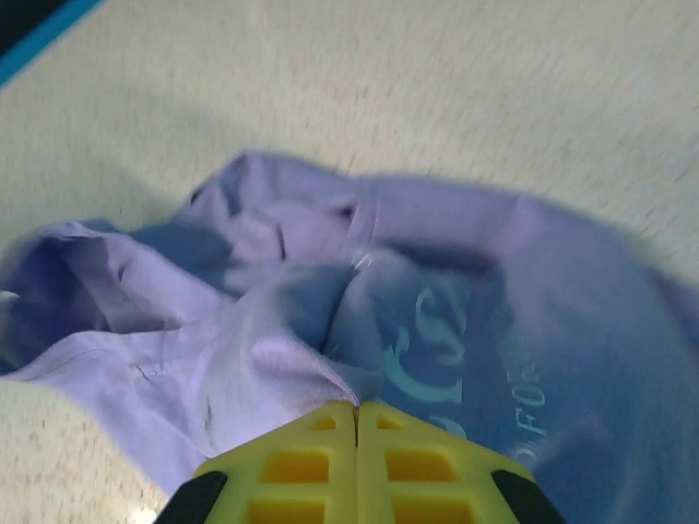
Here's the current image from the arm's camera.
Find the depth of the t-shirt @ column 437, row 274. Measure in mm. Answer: I'd estimate 244 millimetres.
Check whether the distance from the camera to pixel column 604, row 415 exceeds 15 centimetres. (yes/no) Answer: yes
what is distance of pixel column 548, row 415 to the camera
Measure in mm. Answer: It's roughly 183 millimetres from the lens.
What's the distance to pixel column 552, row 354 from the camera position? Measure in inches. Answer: 7.7 inches from the camera.
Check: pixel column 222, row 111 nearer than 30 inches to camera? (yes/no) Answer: yes
